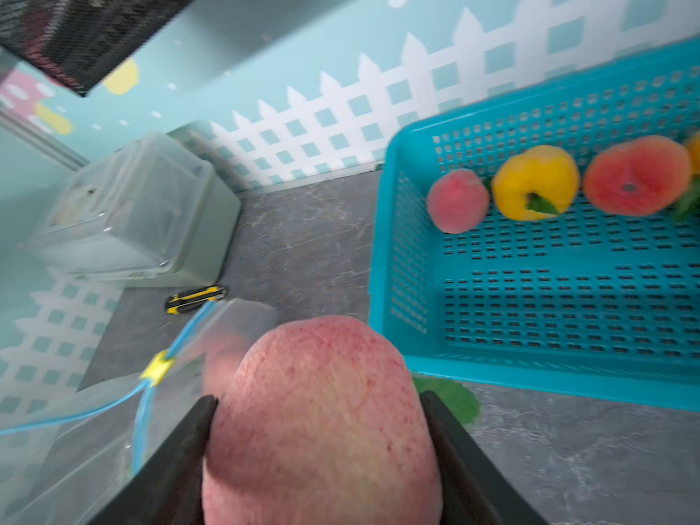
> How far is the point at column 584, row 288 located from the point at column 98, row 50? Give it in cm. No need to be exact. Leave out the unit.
50
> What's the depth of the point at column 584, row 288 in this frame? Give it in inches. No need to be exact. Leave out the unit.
13
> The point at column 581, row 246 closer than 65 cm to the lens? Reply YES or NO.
YES
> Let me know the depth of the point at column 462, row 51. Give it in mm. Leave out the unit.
374
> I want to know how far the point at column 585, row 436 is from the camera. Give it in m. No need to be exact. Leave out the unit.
0.28
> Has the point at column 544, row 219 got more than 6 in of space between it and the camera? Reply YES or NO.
YES
